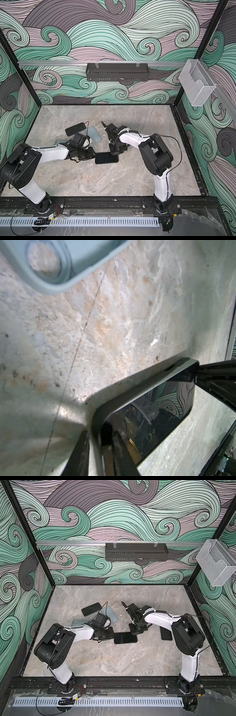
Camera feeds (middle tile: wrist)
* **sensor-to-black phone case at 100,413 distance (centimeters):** 9.5
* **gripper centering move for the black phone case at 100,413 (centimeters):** right by 0.2 / up by 1.4
